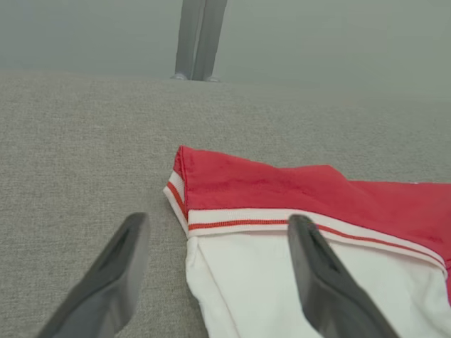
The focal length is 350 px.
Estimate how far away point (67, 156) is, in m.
0.252
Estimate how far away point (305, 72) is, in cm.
74.1
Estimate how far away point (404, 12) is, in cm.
68.7
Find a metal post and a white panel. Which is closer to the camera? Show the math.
Metal post: pixel (201, 18), depth ≈ 62.1 cm
White panel: pixel (262, 317), depth ≈ 16.9 cm
Depths: 16.9 < 62.1
Closer: white panel
